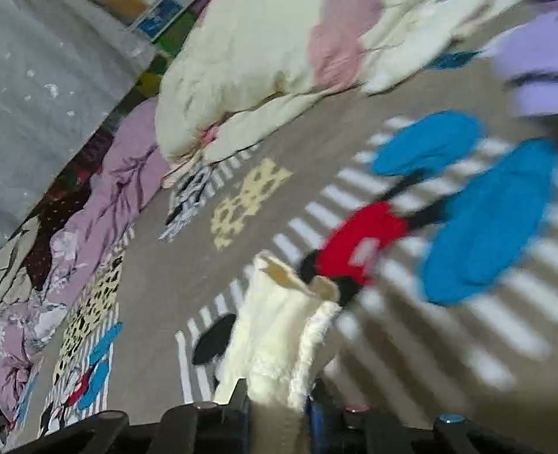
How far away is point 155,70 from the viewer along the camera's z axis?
1.445m

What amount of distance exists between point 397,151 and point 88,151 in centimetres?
141.3

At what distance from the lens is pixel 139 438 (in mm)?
80

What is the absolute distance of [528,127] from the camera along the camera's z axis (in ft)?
0.878

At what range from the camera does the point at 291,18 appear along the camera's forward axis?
579 mm

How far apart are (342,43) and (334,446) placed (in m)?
0.539

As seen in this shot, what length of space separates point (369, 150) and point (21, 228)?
146.0 cm

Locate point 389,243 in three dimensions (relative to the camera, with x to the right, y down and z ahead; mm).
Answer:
(80, 11, 308)

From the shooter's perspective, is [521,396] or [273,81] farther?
[273,81]

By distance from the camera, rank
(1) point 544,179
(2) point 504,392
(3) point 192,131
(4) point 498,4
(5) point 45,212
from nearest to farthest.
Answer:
(2) point 504,392
(1) point 544,179
(4) point 498,4
(3) point 192,131
(5) point 45,212

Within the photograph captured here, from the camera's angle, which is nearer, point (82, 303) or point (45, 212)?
point (82, 303)

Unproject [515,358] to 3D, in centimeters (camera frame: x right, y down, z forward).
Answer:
(11.7, 6.1, 18.2)

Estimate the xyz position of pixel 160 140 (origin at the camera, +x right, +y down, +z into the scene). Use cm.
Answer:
(-28.5, -21.5, 101.2)

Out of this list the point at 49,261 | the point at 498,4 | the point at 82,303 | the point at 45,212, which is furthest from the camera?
the point at 45,212

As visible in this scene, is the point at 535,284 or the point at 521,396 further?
the point at 535,284

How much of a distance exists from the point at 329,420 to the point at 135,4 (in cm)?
161.4

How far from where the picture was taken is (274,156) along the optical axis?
610mm

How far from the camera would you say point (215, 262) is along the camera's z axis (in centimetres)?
52.8

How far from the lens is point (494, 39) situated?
36.8cm

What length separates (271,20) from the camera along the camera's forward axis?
0.607 m

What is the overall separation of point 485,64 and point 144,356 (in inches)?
20.13

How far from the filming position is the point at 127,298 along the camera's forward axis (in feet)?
2.439

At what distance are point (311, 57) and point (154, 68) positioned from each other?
106.1 cm
